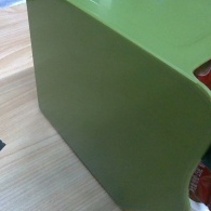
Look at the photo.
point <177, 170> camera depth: 10.7 centimetres.
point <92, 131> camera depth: 15.6 centimetres.
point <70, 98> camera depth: 16.1 centimetres.
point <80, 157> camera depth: 19.5 centimetres.
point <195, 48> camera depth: 9.5 centimetres.
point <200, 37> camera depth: 11.0 centimetres.
